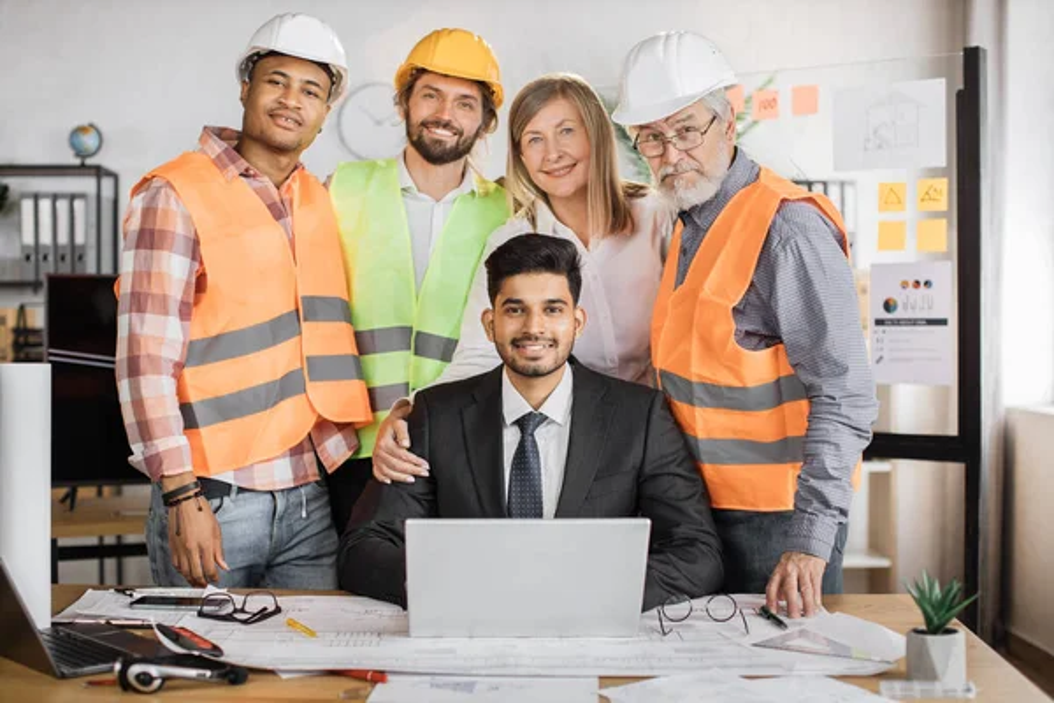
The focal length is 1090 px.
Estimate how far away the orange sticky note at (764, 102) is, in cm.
351.4
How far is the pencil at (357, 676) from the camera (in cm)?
147.4
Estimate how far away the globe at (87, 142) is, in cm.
462.1
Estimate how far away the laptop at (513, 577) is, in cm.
156.1
